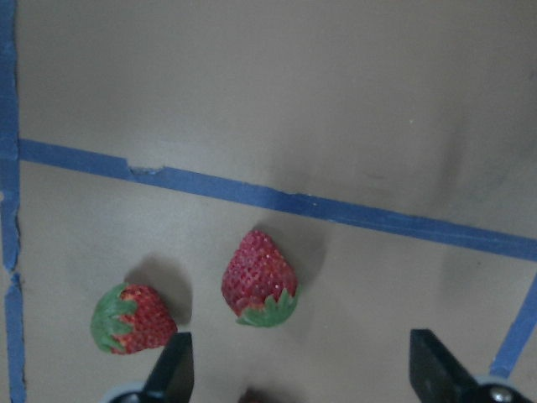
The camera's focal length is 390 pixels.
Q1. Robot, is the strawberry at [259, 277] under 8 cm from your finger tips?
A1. yes

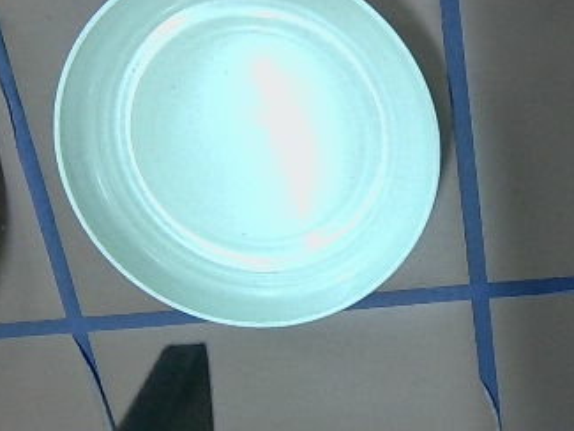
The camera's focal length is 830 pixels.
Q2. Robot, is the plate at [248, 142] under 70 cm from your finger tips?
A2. yes

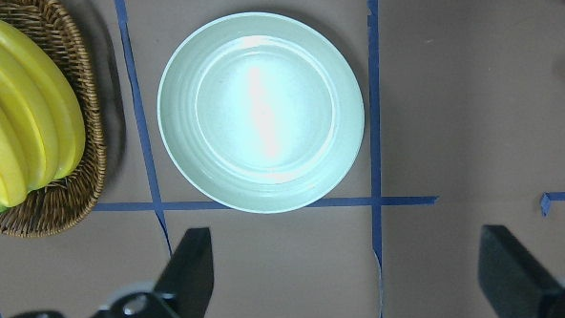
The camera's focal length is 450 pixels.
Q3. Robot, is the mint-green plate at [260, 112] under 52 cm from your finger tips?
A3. yes

